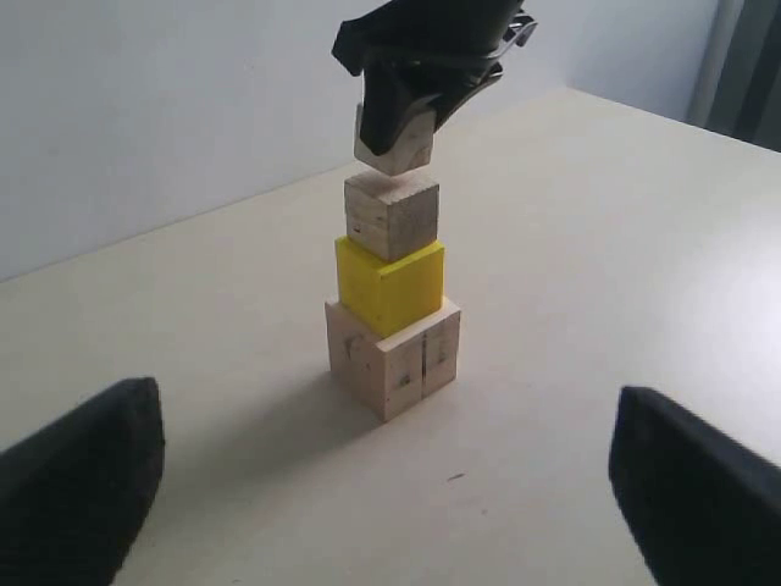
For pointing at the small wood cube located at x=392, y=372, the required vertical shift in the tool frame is down.
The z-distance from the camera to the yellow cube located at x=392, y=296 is 0.433 m.
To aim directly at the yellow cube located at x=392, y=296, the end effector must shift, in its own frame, down.
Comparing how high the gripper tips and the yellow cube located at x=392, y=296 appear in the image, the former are lower.
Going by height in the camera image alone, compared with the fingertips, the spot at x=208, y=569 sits lower.
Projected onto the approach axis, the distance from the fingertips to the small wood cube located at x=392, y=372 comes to 0.299 m.
